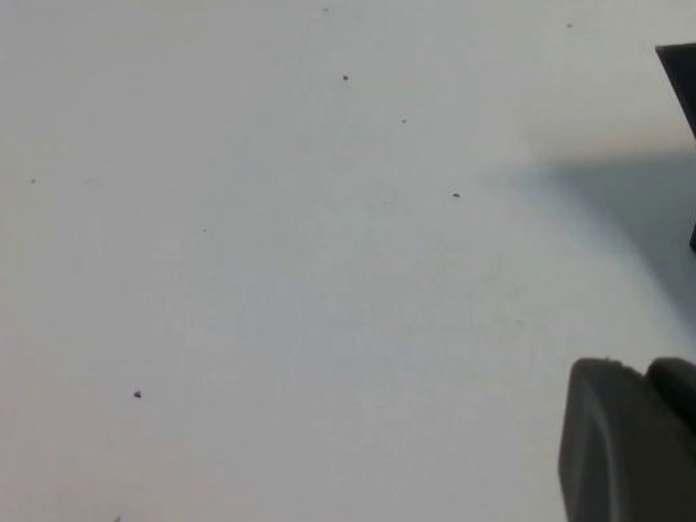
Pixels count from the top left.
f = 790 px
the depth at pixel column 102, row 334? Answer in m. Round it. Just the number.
0.34
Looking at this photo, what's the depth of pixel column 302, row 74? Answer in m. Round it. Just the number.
0.47
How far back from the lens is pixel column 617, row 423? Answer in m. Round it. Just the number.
0.09
